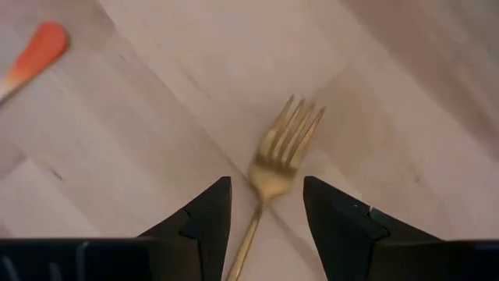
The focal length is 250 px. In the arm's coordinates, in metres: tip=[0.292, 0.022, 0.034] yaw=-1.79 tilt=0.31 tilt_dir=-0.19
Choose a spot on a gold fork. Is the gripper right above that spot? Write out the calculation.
Gold fork: at (278, 161)
Spot straight below the gripper: (266, 169)
Error right in the picture ≈ 0.007 m
Error up in the picture ≈ 0.005 m
Picture right, in the arm's axes = (cos(yaw), sin(yaw)) = (cos(-1.79), sin(-1.79)) = (-0.217, -0.976)
Picture up, in the arm's axes = (-sin(yaw), cos(yaw)) = (0.976, -0.217)
Move = error right × picture right + error up × picture up = 0.007 × (-0.217, -0.976) + 0.005 × (0.976, -0.217) = (0.003, -0.008) m
Target = tip + move = (0.292, 0.022) + (0.003, -0.008) = (0.295, 0.014) m
Distance to move = √(0.003² + (-0.008)²) = 0.009 m
Lined up (within 0.02 m)? 0.009 < 0.02, so yes
